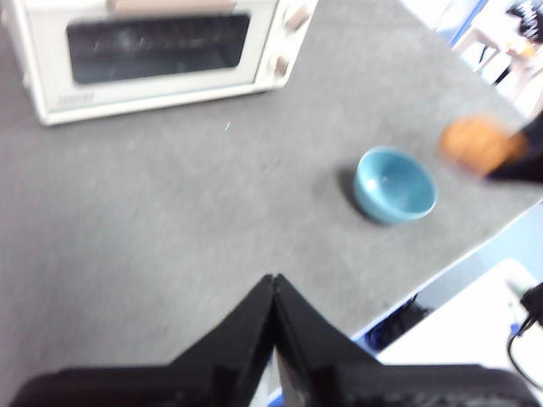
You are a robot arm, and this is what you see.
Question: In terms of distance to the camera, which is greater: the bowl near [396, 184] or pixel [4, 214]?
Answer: The bowl near [396, 184]

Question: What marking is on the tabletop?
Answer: Scattered small pale flecks

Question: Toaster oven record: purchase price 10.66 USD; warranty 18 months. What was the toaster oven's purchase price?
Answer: The toaster oven's purchase price was 10.66 USD.

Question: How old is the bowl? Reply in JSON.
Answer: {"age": null, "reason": "cannot tell from the photo"}

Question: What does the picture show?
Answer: A grey speckled surface holds a white toaster oven and a small blue bowl, with dark gripper parts at the bottom and a blurry orange object held by something dark at the right.

